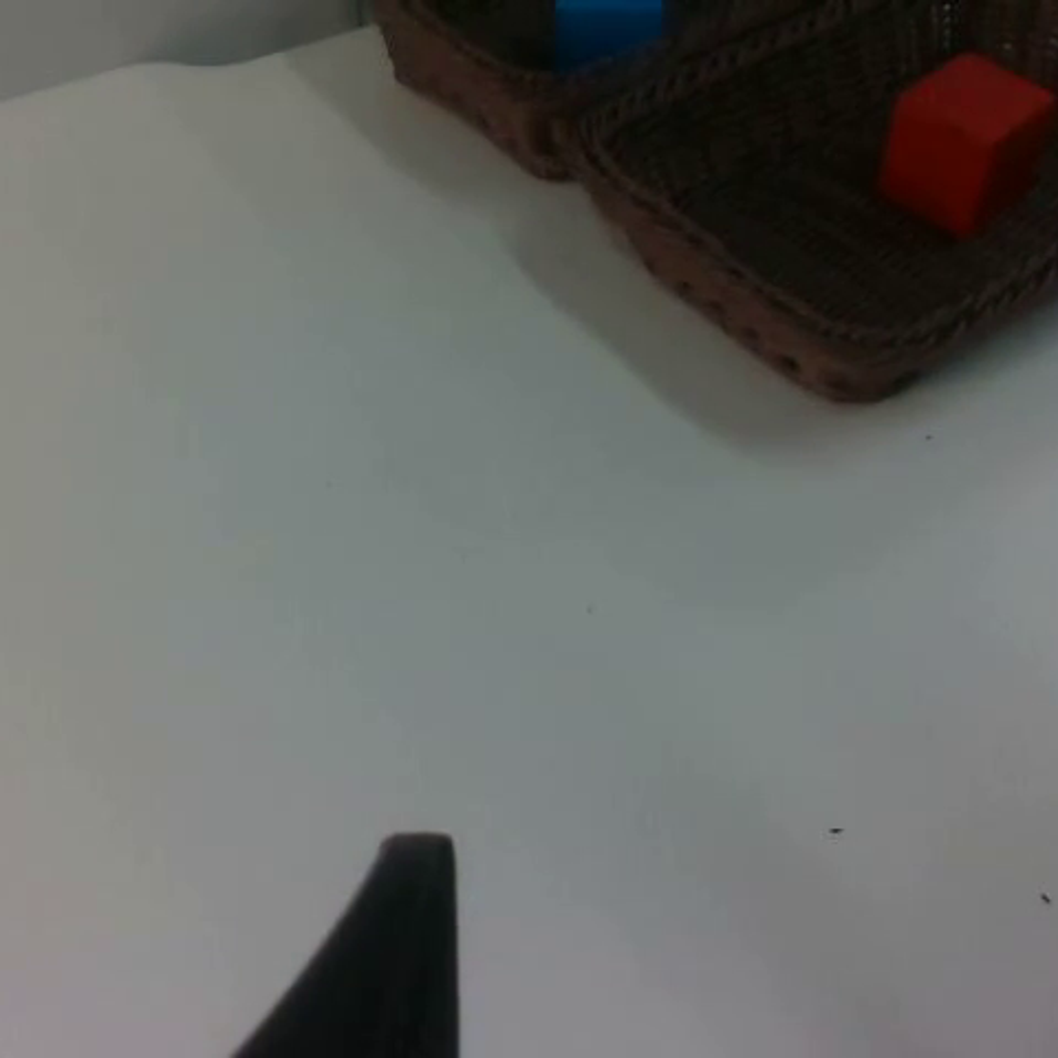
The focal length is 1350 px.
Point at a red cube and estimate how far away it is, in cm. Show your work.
Location: (966, 139)
Endpoints: (894, 106), (1032, 180)
Size in the image = √((1032 − 894)² + (180 − 106)²) = 157 px
Real size ≈ 7.1 cm
Depth = focal length × real size ÷ size in the image = 1350 × 7.1 ÷ 157 = 61.1 cm
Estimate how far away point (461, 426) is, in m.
0.55
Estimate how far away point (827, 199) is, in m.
0.61
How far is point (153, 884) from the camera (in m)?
0.42
